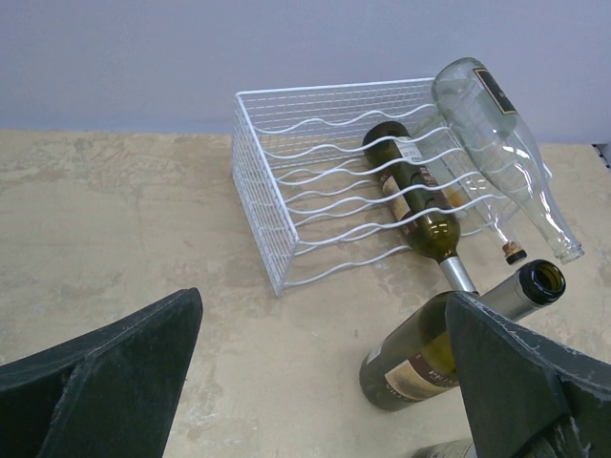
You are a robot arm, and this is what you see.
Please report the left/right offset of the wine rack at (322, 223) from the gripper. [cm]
Around 2.3 cm to the left.

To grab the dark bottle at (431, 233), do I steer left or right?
Right for the dark bottle at (431, 233).

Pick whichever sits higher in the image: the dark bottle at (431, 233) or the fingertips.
The dark bottle at (431, 233) is higher in the image.

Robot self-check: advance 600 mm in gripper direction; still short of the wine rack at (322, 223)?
nope

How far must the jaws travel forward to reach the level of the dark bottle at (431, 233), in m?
About 0.284 m along the axis.

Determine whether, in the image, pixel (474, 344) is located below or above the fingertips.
Pixel (474, 344) appears below the fingertips in the image.

